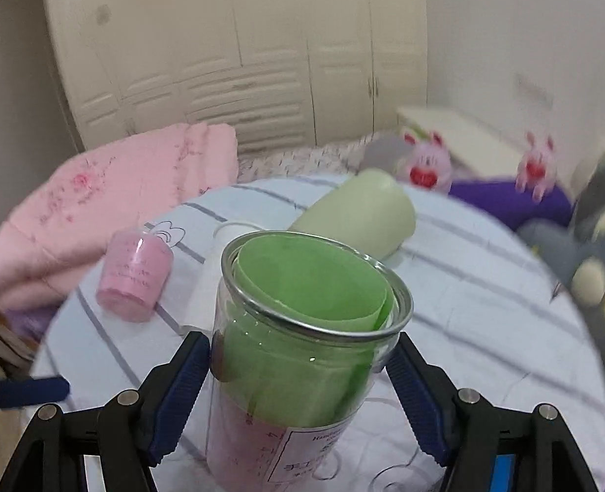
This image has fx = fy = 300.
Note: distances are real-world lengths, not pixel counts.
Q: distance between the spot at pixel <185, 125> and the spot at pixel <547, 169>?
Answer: Approx. 1455 millimetres
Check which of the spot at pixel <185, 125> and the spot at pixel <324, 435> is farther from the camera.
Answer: The spot at pixel <185, 125>
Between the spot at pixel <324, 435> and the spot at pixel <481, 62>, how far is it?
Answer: Approx. 1691 millimetres
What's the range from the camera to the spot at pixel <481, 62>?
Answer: Approx. 1126 millimetres
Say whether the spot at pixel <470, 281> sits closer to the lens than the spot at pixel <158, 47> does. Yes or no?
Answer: Yes
